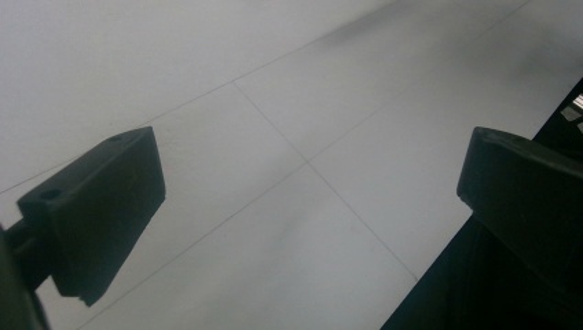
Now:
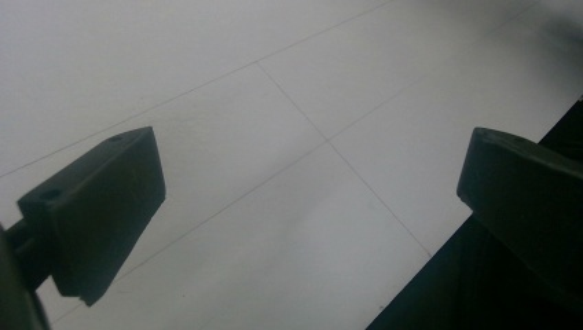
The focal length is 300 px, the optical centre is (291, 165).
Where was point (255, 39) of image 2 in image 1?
[230, 57]
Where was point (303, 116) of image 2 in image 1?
[281, 137]
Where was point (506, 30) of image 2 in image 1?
[483, 42]
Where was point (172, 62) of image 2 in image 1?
[144, 85]
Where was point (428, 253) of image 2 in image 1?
[414, 277]
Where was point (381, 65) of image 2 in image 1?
[361, 80]
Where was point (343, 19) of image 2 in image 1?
[321, 35]
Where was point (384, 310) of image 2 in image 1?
out of view
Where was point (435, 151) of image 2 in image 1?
[417, 168]
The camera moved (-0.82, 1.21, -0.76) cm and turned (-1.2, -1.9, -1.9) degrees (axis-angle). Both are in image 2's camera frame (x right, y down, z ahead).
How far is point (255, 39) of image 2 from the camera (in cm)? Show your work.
Match in image 1: (230, 57)
Lens distortion: small
Without the rotation = (230, 57) rotated by (1.2, 1.9, 1.9) degrees = (244, 49)
Disparity in x = 244 − 255 = -11 px
Pixels from centre = 244 − 291 = -47 px
Depth = (focal length × move right − pixels from centre × move ahead) / disparity = (300 × (-0.82) − (-47) × (-0.76)) / (-11) = (-246 − 35.72) / (-11) = -281.72 / (-11) = 25.6 cm
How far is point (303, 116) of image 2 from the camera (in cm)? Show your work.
Match in image 1: (281, 137)
Lens distortion: small
Without the rotation = (281, 137) rotated by (1.2, 1.9, 1.9) degrees = (292, 131)
Disparity in y = 131 − 116 = 15 px
Pixels from centre = 131 − 165 = -34 px
Depth = (focal length × move down − pixels from centre × move ahead) / disparity = (300 × 1.21 − (-34) × (-0.76)) / 15 = (363 − 25.84) / 15 = 337.16 / 15 = 22.5 cm
